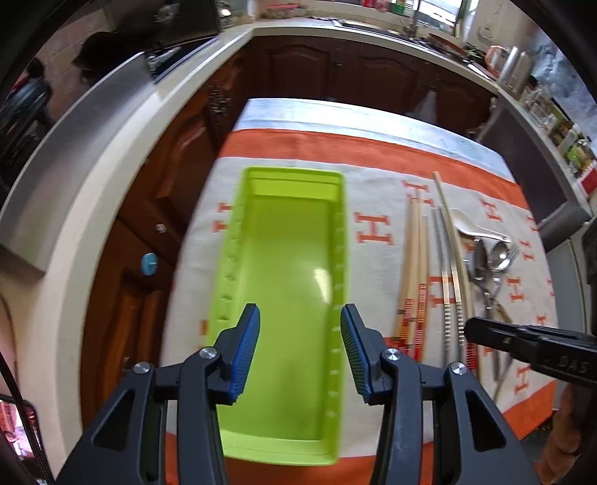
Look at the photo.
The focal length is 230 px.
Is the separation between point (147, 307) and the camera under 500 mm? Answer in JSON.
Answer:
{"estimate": true}
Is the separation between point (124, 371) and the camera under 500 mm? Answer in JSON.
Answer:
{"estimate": true}
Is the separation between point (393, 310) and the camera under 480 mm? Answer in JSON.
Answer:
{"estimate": true}
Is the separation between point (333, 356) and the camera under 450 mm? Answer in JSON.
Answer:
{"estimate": true}
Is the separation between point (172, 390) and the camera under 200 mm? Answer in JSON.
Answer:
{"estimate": true}
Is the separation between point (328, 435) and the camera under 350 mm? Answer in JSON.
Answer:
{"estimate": true}
